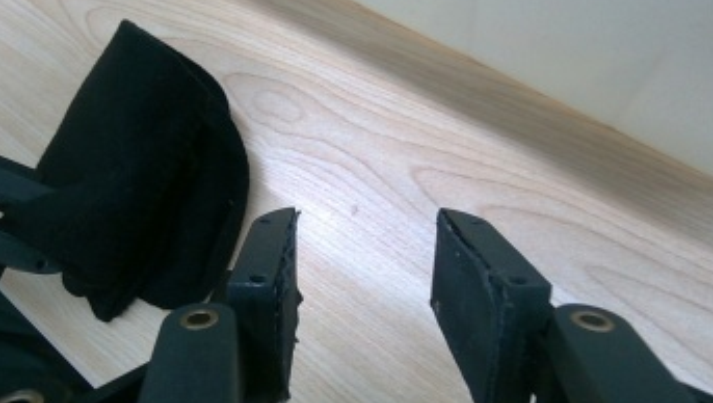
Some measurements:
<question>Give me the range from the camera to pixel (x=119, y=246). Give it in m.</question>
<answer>0.151 metres</answer>
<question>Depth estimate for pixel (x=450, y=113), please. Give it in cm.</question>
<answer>18.1 centimetres</answer>
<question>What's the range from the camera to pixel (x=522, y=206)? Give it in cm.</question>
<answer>16.4 centimetres</answer>
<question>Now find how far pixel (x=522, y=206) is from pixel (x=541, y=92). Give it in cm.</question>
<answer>4.7 centimetres</answer>
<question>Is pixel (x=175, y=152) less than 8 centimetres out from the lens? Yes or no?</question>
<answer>no</answer>
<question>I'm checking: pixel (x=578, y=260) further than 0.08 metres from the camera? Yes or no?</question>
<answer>yes</answer>
